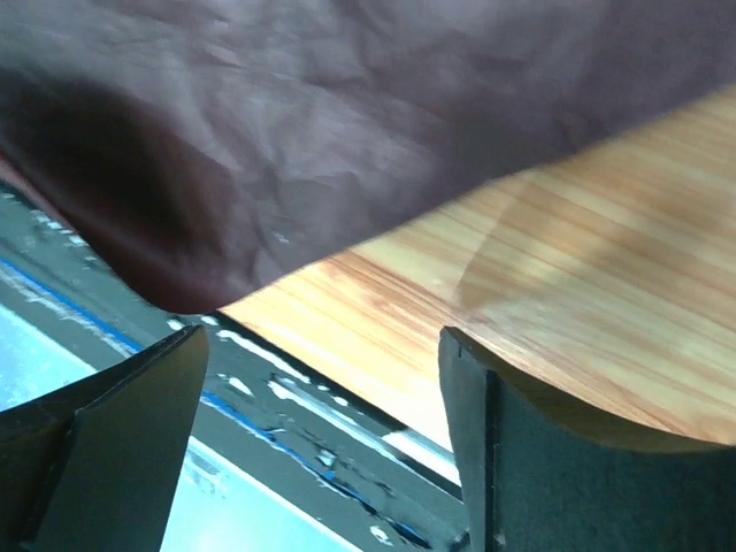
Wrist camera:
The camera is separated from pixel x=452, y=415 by 5.3 in.
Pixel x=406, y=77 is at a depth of 4.7 in.
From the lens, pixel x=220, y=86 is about 5.8 in away.
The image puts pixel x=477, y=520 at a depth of 4.3 in.
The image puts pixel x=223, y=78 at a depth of 5.7 in.
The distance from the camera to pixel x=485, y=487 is 4.0 in.
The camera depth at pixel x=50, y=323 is 12.1 in.
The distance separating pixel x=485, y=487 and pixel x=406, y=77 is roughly 3.7 in.
